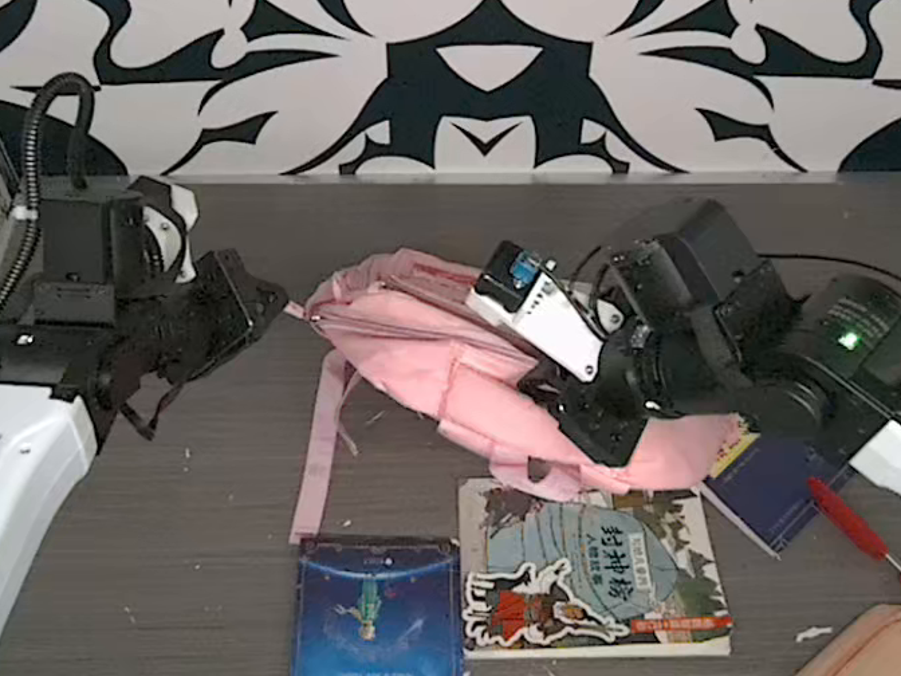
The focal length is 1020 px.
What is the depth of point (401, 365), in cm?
72.7
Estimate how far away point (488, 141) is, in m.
1.251
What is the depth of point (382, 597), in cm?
89.7
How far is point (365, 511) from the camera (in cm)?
96.6
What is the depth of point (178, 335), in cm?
69.6
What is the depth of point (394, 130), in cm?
123.3
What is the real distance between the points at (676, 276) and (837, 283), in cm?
7.9
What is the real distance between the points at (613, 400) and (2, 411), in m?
0.345
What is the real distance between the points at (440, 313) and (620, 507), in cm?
34.8
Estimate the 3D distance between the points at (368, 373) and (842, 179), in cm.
80.8
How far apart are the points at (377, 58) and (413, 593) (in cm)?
59.4
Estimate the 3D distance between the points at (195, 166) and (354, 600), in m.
0.617
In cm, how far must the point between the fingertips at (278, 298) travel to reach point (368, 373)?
12.8
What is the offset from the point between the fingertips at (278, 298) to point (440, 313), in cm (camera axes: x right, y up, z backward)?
13.2, -0.9, 10.1
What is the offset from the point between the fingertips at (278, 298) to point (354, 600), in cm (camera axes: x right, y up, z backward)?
5.6, -26.7, -7.1
